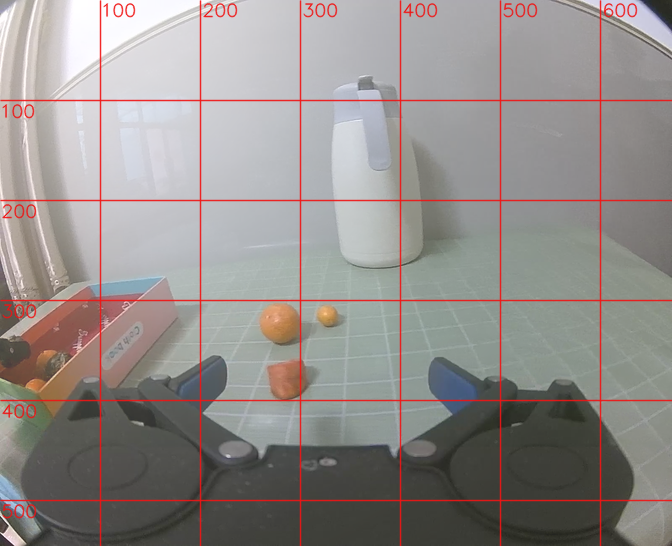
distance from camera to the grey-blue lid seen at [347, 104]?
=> 0.371 metres
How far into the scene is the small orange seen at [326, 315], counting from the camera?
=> 0.315 metres
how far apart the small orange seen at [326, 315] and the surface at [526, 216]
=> 0.454 metres
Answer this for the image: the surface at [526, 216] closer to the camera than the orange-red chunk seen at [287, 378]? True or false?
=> false
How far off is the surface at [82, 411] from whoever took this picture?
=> 0.064 metres
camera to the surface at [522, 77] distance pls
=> 0.401 metres
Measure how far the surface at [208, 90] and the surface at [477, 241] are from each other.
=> 0.571 metres
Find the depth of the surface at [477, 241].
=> 0.502 metres
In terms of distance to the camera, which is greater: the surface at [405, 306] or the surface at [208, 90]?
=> the surface at [208, 90]
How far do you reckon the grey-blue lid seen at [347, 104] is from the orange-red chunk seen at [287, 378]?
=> 0.349 metres
